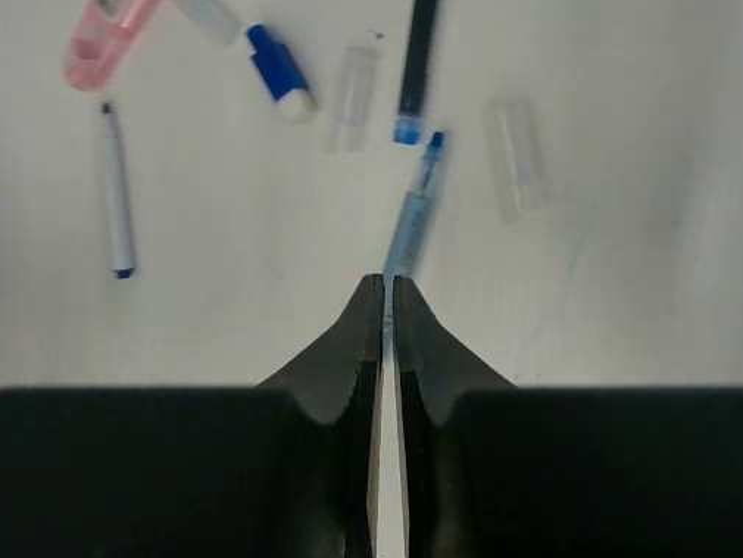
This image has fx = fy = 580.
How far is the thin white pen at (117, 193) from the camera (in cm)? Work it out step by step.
True size ≈ 9.0 cm
Opposite edges: (111, 100), (124, 279)
Size in the image = √((124 - 111)² + (279 - 100)²) = 179 px
Distance = focal length · true size / size in the image = 580 · 9.0 / 179 = 29.2 cm
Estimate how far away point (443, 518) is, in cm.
4.4
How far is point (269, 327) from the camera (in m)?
0.267
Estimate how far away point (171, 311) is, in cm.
29.0
